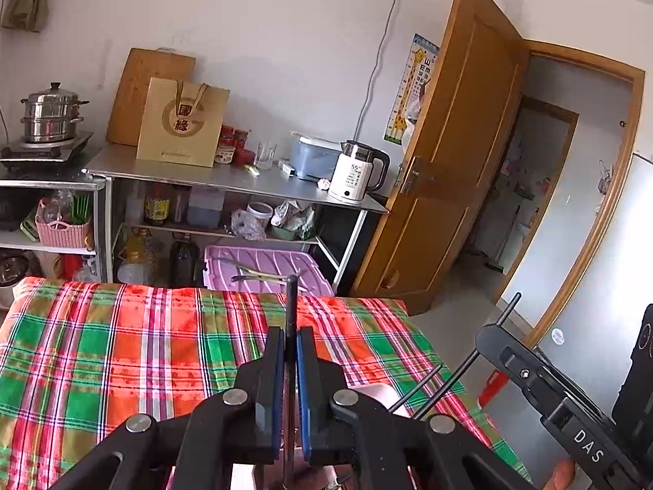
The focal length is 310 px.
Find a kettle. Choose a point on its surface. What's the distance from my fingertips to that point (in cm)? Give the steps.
Where the fingertips would meet: pixel (291, 336), depth: about 13.1 cm
Kettle: pixel (350, 184), depth: about 119.2 cm
Ahead = object depth - fingertip depth = 119.2 - 13.1 = 106.1 cm
Right of the fingertips: about 23.1 cm
Down from the fingertips: about -31.1 cm
Total distance = sqrt(ahead^2 + right^2 + down^2) = sqrt(106.1^2 + 23.1^2 + (-31.1)^2) = 113.0 cm
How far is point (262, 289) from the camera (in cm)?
123.8
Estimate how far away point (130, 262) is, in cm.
126.0
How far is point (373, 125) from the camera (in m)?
1.568
